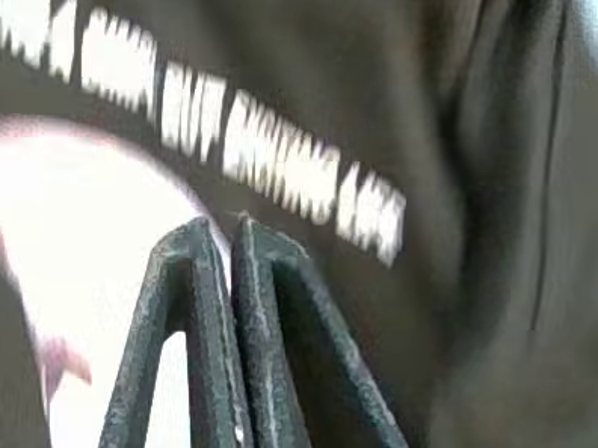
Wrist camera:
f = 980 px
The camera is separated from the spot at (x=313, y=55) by 21.2 centimetres.
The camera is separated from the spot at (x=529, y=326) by 21.8 centimetres.
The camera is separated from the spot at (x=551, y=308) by 22.2 centimetres.
